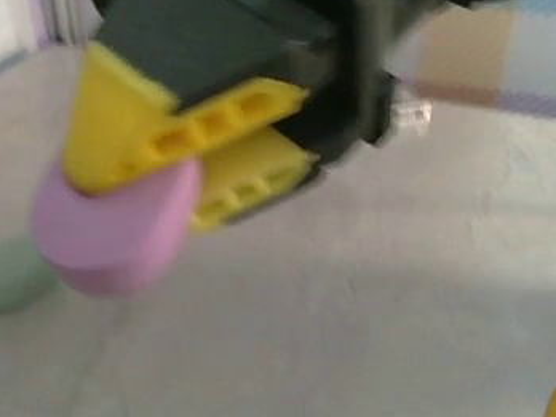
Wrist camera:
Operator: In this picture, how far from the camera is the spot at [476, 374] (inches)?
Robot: About 14.0 inches
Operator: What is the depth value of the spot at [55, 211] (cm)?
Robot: About 16.6 centimetres
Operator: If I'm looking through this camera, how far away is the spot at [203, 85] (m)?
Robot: About 0.151 metres
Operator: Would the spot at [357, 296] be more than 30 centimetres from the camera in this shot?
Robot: Yes
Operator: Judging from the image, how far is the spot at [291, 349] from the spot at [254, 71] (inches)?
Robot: About 9.4 inches
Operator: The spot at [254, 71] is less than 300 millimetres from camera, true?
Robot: Yes
